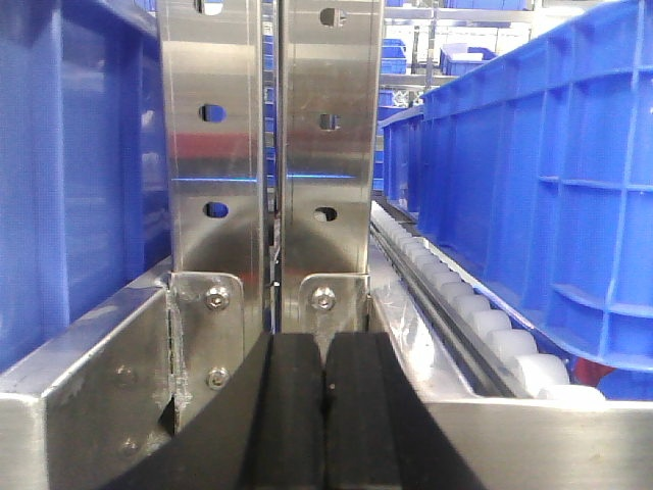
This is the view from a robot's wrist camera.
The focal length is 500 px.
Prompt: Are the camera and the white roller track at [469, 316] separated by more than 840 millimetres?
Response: no

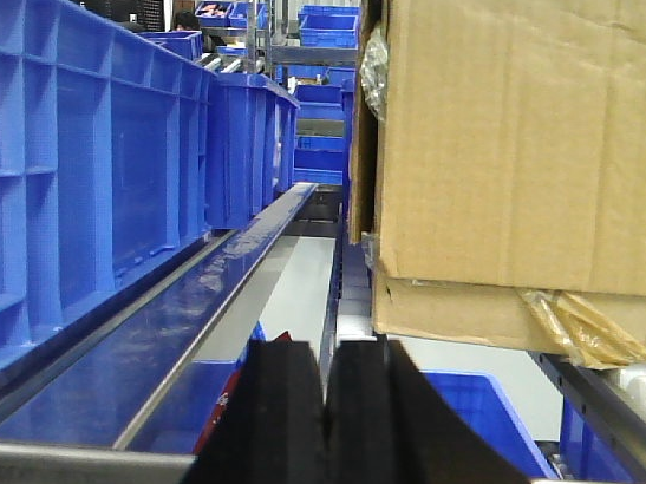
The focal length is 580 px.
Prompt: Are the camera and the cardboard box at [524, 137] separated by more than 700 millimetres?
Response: no

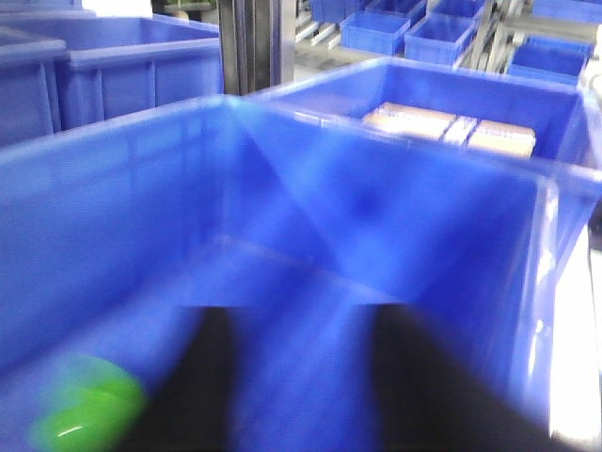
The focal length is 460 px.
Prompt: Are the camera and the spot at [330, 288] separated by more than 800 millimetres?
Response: no

